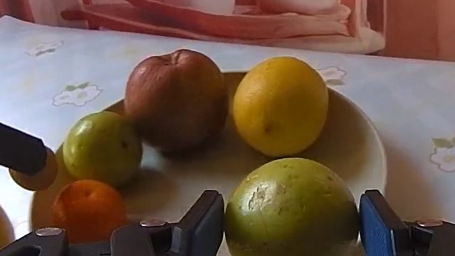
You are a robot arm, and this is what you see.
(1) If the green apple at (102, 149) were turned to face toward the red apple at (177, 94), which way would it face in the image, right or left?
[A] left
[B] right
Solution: B
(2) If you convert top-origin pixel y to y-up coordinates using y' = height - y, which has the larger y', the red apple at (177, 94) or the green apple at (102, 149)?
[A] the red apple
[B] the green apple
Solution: A
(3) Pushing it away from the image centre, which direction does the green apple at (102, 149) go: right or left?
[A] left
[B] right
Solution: A
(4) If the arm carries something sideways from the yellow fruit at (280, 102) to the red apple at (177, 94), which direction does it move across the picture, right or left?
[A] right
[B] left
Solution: B
